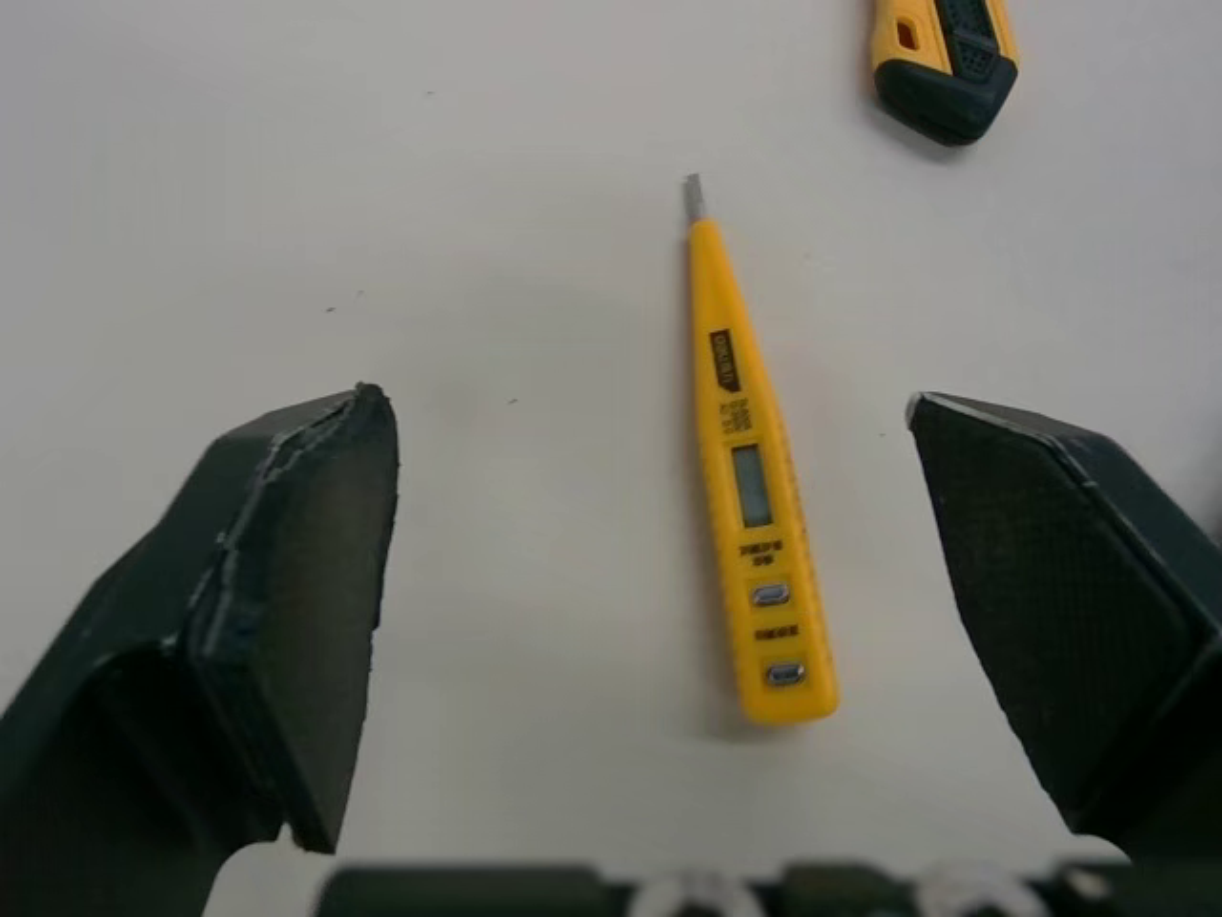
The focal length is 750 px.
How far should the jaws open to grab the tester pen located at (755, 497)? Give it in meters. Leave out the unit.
0.016

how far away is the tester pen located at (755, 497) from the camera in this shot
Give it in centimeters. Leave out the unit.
14.2

